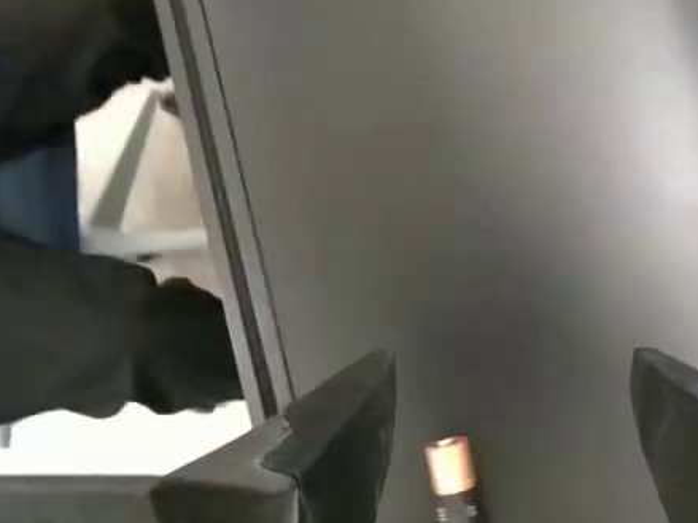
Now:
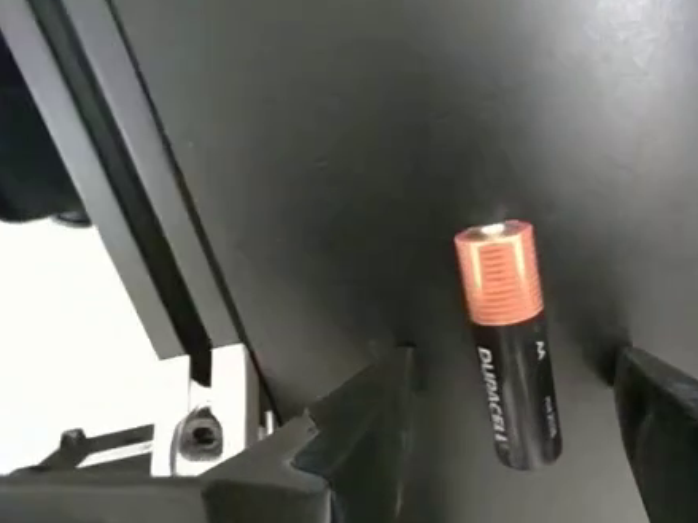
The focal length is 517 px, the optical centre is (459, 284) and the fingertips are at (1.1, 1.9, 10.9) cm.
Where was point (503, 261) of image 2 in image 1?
[451, 457]
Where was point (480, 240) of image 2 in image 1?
[438, 448]
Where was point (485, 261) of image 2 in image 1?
[441, 458]
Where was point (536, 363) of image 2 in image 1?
[472, 518]
